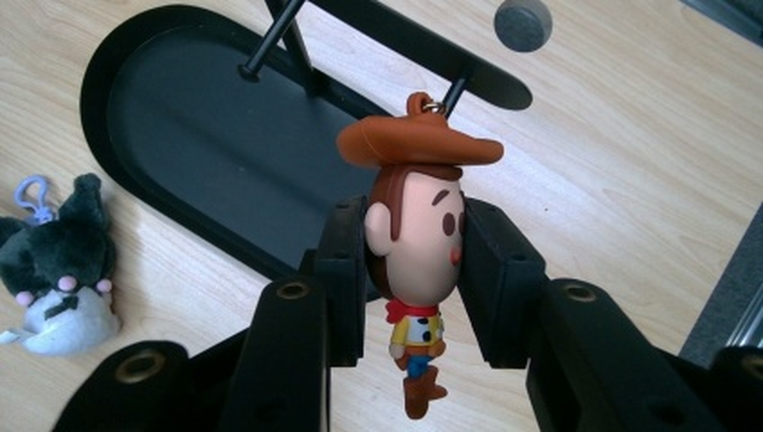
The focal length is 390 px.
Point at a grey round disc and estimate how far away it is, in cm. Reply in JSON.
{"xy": [522, 22], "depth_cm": 33.1}
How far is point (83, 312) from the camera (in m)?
0.278
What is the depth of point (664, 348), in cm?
32.4
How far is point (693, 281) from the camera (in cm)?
32.6
